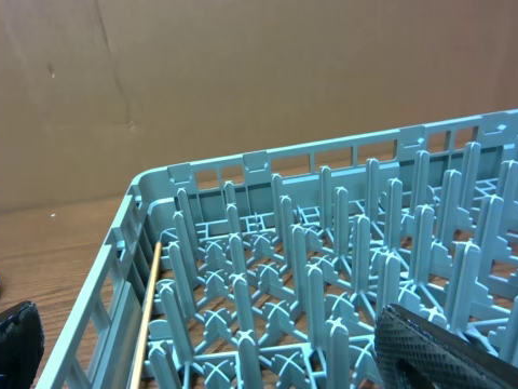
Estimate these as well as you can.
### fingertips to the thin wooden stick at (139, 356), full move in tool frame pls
5.6 cm left; 16.8 cm down; 13.2 cm forward.

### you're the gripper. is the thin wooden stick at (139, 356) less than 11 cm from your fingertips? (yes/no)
No.

